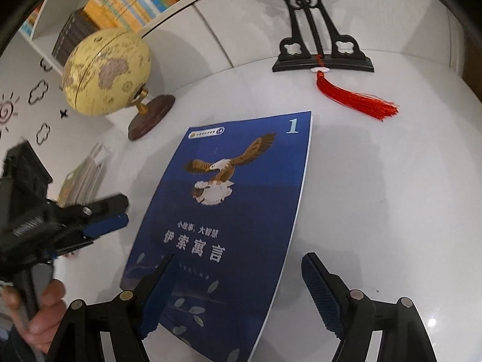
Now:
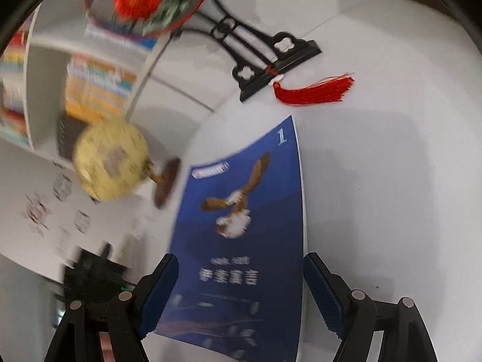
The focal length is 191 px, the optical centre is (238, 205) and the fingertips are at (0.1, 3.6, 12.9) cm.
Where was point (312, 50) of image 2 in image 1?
[365, 66]
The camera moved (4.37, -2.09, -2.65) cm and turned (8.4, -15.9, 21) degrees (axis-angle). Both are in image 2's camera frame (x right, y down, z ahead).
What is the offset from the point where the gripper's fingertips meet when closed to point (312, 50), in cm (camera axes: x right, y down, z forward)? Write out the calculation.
In image 1: (365, 66)
Lens distortion: too large to triangulate
Depth ≈ 17.5 cm
Right of the camera ≈ 9.7 cm
Down from the camera ≈ -20.4 cm
Offset = (right, down, depth) − fingertips = (9.7, -20.4, 17.5) − (0.1, 3.6, 12.9) = (9.6, -24.0, 4.6) cm
Between the fingers? no
